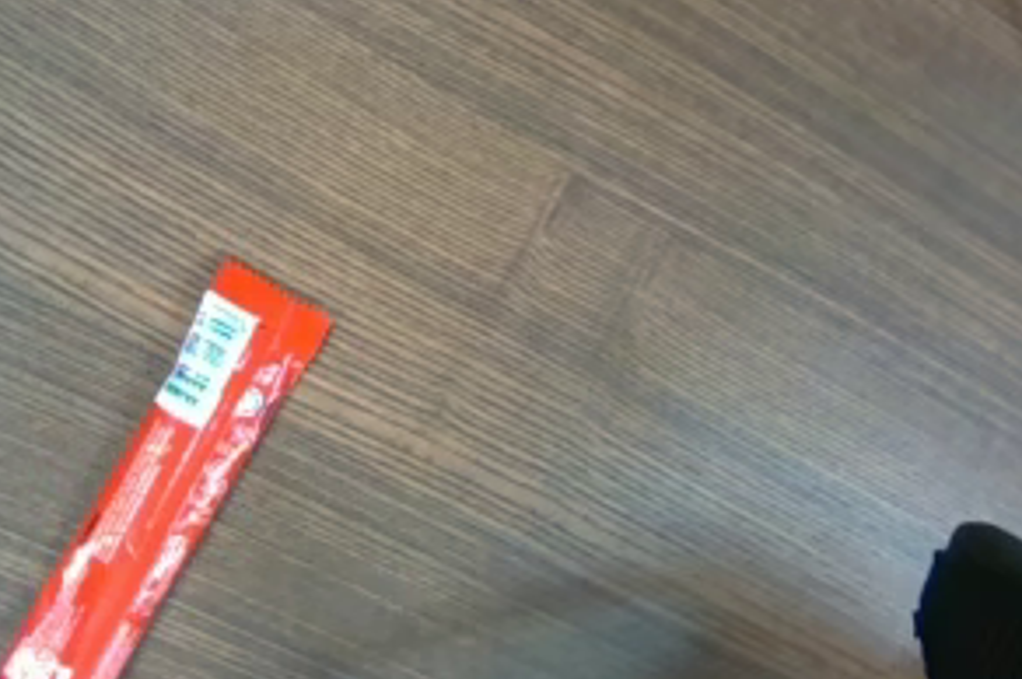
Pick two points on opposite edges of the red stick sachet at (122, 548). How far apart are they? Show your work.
True size ≈ 2.8 cm
Edge pixels: (86, 528), (177, 580)
Apparent size = sqrt((177 - 86)^2 + (580 - 528)^2) = 105 px
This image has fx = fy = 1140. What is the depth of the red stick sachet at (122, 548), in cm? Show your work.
Distance = focal length * true size / apparent size = 1140 * 2.8 / 105 = 30.4 cm
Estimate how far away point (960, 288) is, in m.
0.36
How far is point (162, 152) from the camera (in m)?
0.31
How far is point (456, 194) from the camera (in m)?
0.33
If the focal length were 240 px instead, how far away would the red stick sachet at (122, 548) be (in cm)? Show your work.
Distance = focal length * true size / apparent size = 240 * 2.8 / 105 = 6.4 cm
